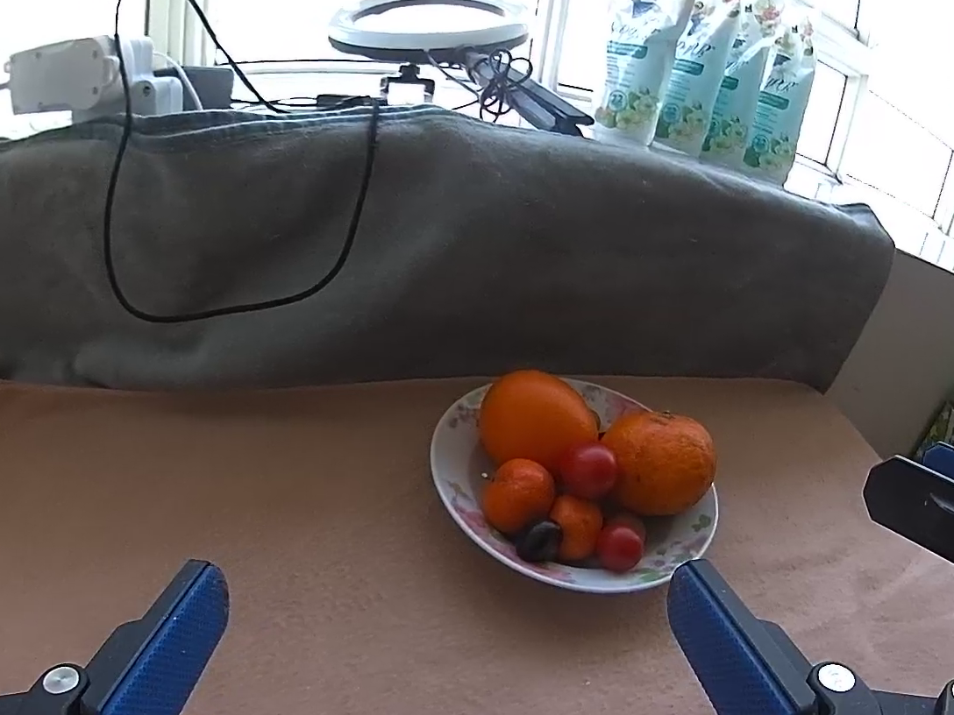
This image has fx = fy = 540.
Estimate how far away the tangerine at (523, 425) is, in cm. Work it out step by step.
True size: about 6.3 cm
Opposite edges: (487, 452), (573, 389)
Size in pixels = sqrt((573 - 487)^2 + (452 - 389)^2) = 107 px
Distance = focal length * true size / size in pixels = 540 * 6.3 / 107 = 31.8 cm
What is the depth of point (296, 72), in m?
0.850
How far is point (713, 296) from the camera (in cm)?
38.3
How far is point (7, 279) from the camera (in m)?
0.278
